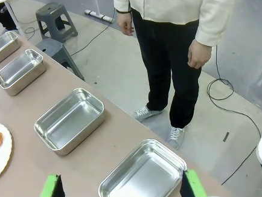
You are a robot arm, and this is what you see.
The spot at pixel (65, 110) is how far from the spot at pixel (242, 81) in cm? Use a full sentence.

The estimated distance from the spot at pixel (65, 110) to the spot at pixel (242, 81) is 167.6 cm.

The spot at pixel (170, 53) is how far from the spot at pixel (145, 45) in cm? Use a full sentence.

The estimated distance from the spot at pixel (170, 53) to the spot at pixel (145, 45) is 16.5 cm.

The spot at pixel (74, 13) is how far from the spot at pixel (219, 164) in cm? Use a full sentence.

The estimated distance from the spot at pixel (74, 13) to the spot at pixel (219, 164) is 252.4 cm.

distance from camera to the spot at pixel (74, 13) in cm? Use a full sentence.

In this image, the depth of the spot at pixel (74, 13) is roughly 275.2 cm.

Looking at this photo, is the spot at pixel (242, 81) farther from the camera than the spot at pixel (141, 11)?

Yes.

